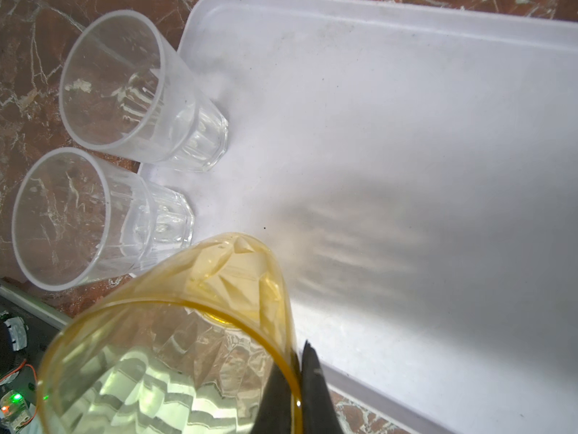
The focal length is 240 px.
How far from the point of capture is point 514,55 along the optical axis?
0.171m

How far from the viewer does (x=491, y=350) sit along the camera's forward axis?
0.160 metres

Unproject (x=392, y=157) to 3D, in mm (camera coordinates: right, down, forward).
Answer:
(80, -43, 188)

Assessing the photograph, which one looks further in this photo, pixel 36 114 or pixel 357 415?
pixel 36 114

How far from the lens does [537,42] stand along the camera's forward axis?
167 mm

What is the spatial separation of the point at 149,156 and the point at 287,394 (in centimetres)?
16.4

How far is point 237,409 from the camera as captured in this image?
122 millimetres

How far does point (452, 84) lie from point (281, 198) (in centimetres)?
15.2

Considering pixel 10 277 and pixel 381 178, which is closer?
pixel 381 178

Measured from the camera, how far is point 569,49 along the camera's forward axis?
0.162 m

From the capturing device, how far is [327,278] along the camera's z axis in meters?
0.193

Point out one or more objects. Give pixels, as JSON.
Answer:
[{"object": "amber glass", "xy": [179, 339]}]

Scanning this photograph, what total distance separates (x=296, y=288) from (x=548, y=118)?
208 mm

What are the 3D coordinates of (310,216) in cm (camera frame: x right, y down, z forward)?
(1.8, -0.1, 20.1)

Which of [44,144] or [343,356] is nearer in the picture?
[343,356]

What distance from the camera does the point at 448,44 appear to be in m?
0.183

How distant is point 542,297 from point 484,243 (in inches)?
1.74

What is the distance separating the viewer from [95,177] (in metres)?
0.155
